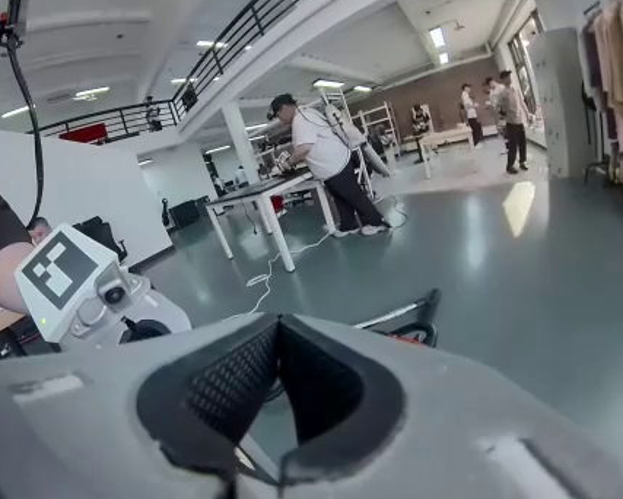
Find the depth of the table at (279, 187). Tell me briefly.
Roughly 5.3ft from the viewpoint.
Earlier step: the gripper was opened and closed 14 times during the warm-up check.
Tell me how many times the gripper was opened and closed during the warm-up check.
14 times
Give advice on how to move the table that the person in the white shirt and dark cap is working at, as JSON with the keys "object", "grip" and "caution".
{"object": "table with white legs", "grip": "have two people lift it by opposite ends of the frame", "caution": "clear the top first and keep the legs away from the white cable on the floor"}
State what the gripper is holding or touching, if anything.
The gripper doesn't appear to be holding anything.
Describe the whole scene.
This is a large indoor workspace with a glossy grey-green floor, white walls and a railed upper level. A person in a white shirt and dark cap leans over a table in the middle, while other people stand further back near another table. Clothes hang at the right edge, and a device with a black-and-white square marker is at the left.
